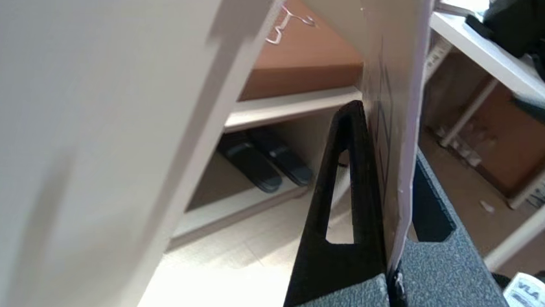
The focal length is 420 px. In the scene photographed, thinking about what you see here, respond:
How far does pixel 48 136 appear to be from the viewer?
428 mm

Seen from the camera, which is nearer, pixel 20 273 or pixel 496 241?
pixel 20 273

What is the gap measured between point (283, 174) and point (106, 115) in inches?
35.88

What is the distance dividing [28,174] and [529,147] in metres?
1.958

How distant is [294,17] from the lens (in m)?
1.139

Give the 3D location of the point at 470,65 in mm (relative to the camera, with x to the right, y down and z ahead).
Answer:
(905, -399, 1813)

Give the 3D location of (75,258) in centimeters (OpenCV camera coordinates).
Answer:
(-26.1, 14.0, 61.2)

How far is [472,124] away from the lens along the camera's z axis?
6.304 feet

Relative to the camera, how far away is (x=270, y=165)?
4.348ft

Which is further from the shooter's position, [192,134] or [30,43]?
[192,134]

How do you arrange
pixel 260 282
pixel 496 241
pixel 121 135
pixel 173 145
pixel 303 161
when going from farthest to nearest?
pixel 496 241 > pixel 303 161 > pixel 260 282 > pixel 173 145 > pixel 121 135

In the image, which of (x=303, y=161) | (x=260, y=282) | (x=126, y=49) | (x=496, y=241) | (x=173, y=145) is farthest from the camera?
(x=496, y=241)

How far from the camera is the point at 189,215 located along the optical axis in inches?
43.80

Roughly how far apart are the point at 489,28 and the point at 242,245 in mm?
892

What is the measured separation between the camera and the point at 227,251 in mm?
1158

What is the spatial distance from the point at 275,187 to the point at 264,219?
0.099 metres

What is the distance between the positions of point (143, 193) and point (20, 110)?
24.9 cm

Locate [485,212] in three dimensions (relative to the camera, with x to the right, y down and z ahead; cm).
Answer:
(93.5, 26.2, 175.9)

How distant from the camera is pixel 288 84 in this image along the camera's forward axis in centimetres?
97.1

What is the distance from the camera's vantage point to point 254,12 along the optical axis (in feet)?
1.614

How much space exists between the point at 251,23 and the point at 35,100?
0.237 m

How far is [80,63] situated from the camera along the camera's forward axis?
39.2cm

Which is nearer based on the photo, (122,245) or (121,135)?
(121,135)
